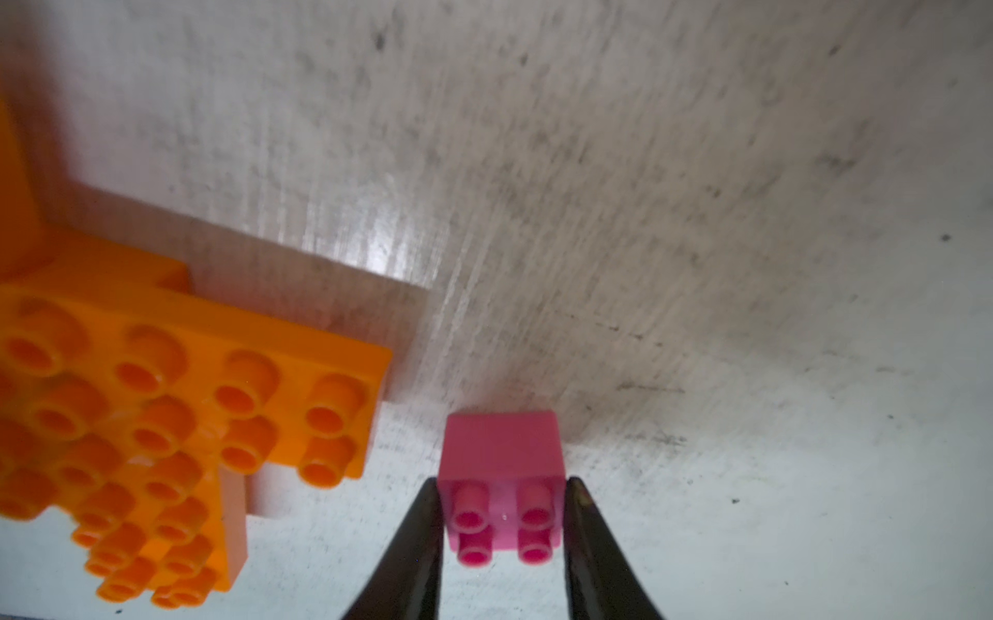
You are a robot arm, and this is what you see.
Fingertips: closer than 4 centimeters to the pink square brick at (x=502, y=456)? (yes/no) Yes
